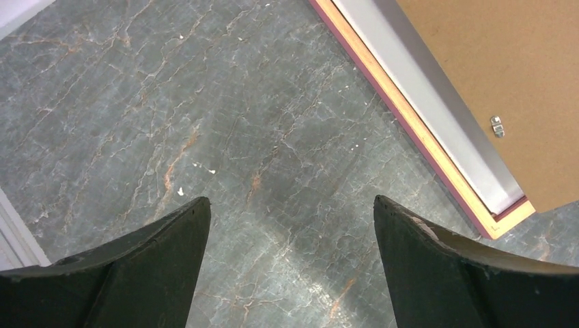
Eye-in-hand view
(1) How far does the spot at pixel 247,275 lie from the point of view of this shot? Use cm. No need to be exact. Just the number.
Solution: 36
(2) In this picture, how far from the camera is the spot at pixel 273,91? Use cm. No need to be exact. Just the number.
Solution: 38
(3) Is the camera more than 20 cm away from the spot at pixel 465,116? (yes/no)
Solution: Yes.
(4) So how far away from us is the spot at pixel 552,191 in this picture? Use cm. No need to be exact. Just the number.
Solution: 30
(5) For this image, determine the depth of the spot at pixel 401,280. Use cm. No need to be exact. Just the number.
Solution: 11
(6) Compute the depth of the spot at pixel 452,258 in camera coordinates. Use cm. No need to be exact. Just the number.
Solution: 7
